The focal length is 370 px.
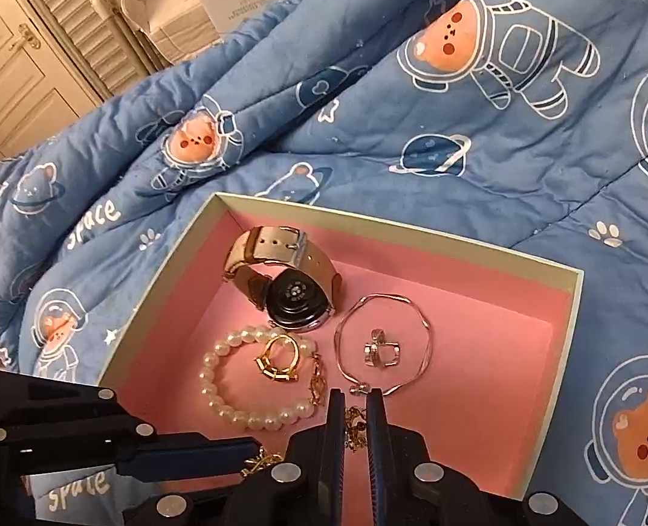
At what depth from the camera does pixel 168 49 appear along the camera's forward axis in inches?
35.79

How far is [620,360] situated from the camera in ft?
0.424

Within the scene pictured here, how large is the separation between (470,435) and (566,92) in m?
0.180

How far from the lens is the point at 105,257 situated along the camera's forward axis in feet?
0.875

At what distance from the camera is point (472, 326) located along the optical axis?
0.549 feet

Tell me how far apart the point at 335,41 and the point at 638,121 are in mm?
185

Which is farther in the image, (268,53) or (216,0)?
(216,0)

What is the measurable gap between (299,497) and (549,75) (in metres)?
0.211

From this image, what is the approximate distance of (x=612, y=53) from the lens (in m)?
0.122

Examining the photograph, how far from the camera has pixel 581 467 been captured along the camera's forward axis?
0.369 feet

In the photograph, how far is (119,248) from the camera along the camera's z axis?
0.883 ft

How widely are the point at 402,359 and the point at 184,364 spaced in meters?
0.130

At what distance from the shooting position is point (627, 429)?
0.366 feet

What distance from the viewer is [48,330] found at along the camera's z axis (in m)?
0.254

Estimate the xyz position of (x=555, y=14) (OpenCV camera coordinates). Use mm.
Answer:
(106, -125, 123)

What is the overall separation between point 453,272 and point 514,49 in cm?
12.2

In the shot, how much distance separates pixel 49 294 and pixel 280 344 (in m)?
0.225

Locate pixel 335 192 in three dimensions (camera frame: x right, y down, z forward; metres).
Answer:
(0.007, -0.046, 0.240)

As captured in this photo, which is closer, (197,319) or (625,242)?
(625,242)

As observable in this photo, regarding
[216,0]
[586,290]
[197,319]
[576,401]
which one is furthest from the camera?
[216,0]

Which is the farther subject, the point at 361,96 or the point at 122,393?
the point at 361,96

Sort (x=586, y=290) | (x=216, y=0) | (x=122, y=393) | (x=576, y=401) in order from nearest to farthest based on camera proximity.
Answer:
(x=576, y=401) → (x=586, y=290) → (x=122, y=393) → (x=216, y=0)

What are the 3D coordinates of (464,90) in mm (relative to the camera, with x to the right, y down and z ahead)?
(76, -99, 183)
